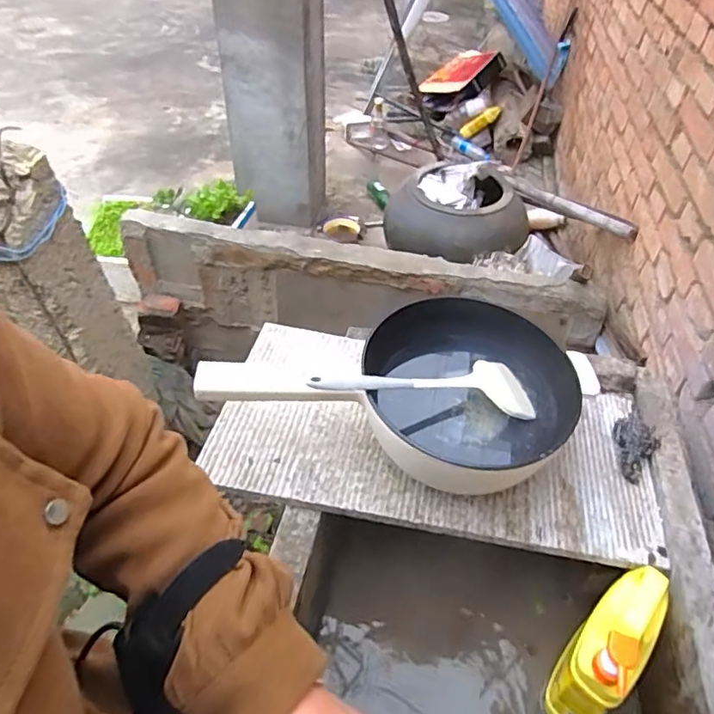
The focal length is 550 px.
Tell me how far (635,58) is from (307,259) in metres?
1.05

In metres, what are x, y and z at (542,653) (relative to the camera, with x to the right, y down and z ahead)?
(0.257, 0.398, 0.775)

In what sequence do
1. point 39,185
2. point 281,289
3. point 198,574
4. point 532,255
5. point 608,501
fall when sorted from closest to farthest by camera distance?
point 198,574 → point 608,501 → point 39,185 → point 281,289 → point 532,255

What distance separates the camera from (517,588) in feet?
2.71

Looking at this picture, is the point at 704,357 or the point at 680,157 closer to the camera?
the point at 704,357

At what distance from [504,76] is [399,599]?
2457 millimetres

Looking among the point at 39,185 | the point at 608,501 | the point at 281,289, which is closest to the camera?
the point at 608,501

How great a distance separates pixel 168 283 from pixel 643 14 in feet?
4.75

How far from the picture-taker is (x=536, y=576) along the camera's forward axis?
82.5 cm

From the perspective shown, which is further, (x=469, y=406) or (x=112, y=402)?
(x=469, y=406)

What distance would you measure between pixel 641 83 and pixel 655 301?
2.078ft

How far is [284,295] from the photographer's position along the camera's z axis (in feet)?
4.68

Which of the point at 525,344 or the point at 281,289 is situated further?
the point at 281,289

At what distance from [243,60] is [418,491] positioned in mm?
1529

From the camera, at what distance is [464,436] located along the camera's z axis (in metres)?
0.70

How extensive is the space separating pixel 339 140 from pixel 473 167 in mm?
1143

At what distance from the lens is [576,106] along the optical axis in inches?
77.14

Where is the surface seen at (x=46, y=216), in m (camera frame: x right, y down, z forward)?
(-0.537, -0.253, 1.014)

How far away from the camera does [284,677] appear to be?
0.33 metres

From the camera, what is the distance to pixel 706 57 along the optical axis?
35.97 inches

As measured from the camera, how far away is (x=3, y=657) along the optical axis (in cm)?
21.2

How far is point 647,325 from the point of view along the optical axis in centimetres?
109.3

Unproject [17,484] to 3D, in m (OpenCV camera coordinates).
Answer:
(-0.127, 0.046, 0.233)
